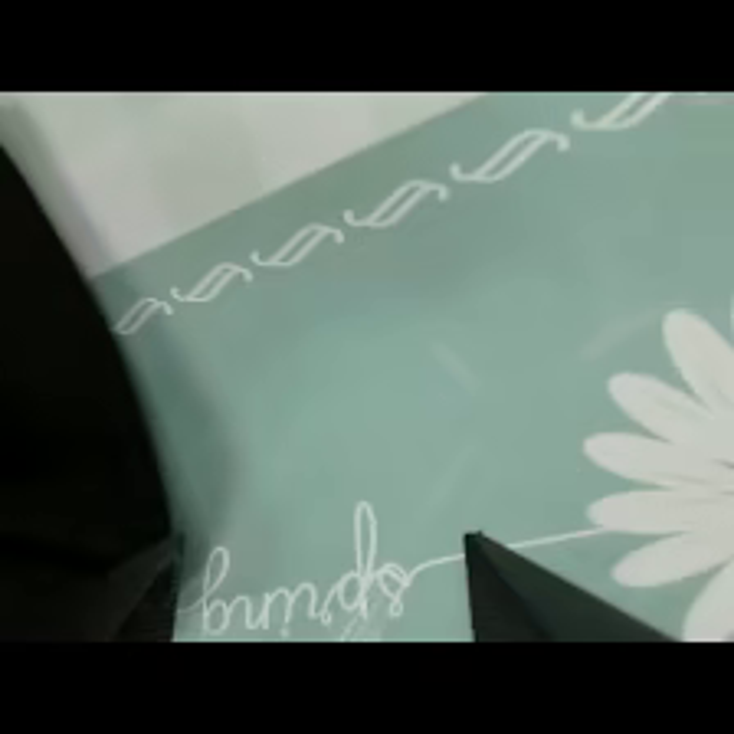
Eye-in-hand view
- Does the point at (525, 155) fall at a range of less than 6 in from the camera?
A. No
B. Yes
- A
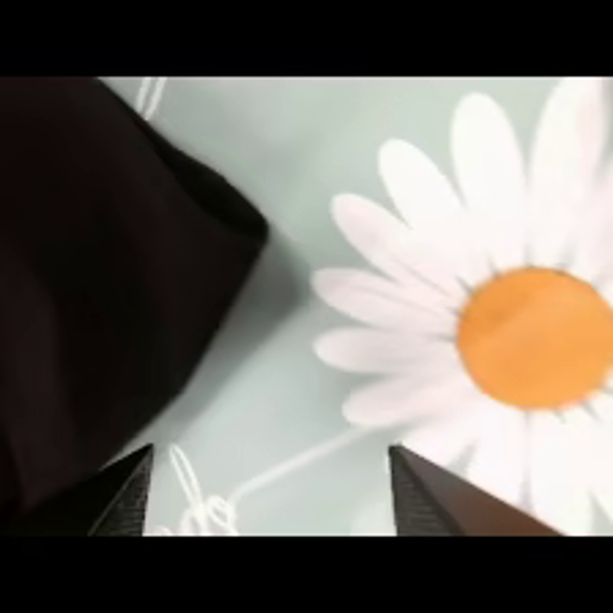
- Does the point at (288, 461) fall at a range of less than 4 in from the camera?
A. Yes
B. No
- B
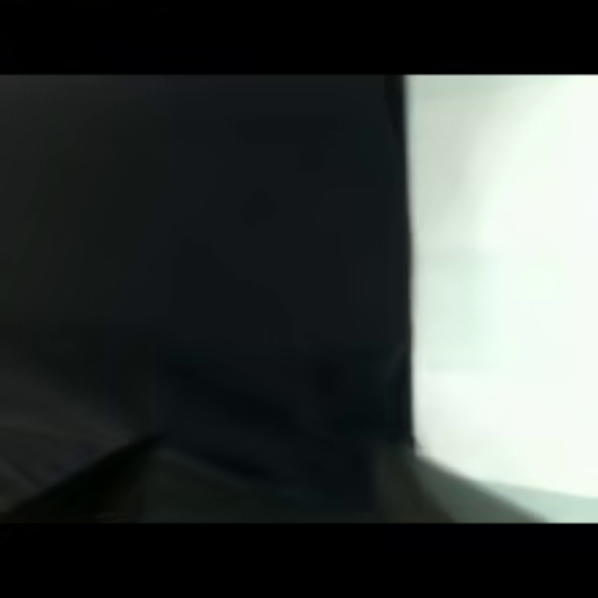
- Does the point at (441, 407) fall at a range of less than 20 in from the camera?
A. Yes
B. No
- A
